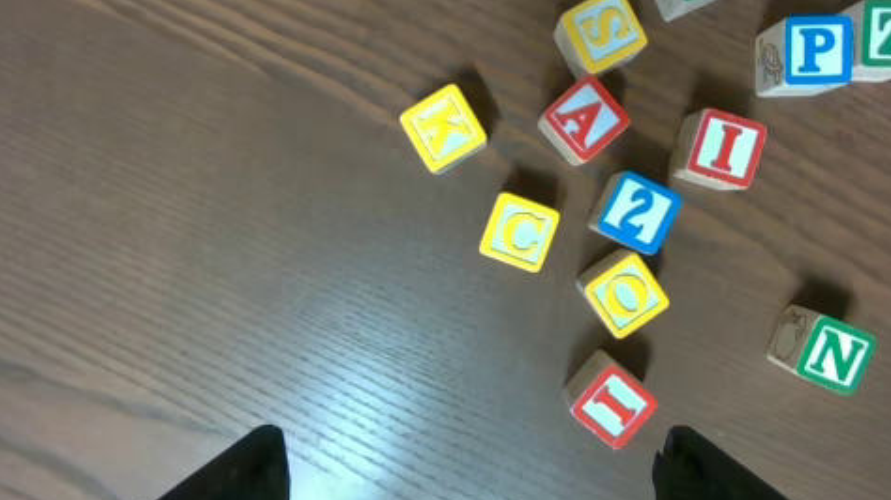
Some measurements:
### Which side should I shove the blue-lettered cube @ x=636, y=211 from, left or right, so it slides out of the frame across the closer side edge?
left

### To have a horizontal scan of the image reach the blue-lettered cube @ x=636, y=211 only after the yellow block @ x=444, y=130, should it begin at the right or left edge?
left

